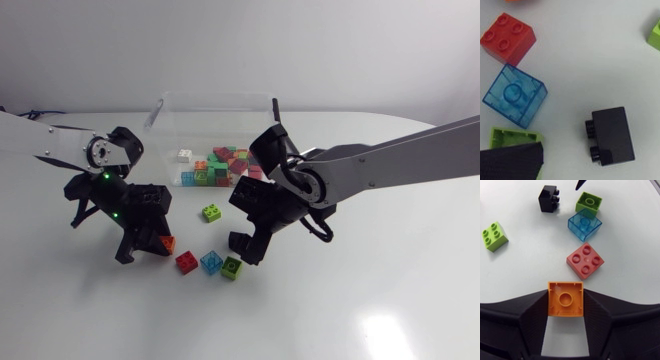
1. Please report the distance between the lens and the black brick seen at (610, 135). Reply in plain English.
The distance between the lens and the black brick seen at (610, 135) is 12.5 centimeters.
2. Could you estimate how far the point at (626, 77) is from the camera? Reply in plain English.
The estimated depth of the point at (626, 77) from the camera is 16.8 centimeters.
3. is the point at (638, 42) further away than 10 centimeters from cam
Answer yes or no.
Yes.
4. I need to know: is the point at (515, 76) over 40 centimeters from the camera? Answer yes or no.
No.
5. Looking at this photo, what's the depth of the point at (538, 82)? Reply in plain English.
The point at (538, 82) appears at a camera distance of 14.8 centimeters.
6. Give the depth of the point at (643, 178) relative to the camera. Reply in plain English.
The point at (643, 178) appears at a camera distance of 14.3 centimeters.
